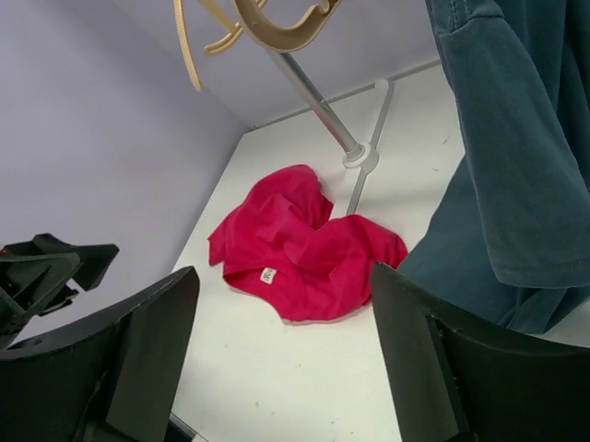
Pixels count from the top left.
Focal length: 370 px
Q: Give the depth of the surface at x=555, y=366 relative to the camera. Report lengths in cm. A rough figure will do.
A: 4 centimetres
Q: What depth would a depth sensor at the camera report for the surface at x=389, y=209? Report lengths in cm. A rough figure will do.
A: 53 centimetres
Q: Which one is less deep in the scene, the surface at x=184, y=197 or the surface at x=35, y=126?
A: The surface at x=35, y=126
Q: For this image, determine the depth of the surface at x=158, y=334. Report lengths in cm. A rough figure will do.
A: 11 centimetres
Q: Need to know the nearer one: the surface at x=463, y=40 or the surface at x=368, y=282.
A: The surface at x=463, y=40
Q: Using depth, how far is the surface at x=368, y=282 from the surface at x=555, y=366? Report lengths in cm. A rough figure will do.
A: 43 centimetres
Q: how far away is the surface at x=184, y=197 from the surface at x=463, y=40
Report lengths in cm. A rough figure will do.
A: 87 centimetres
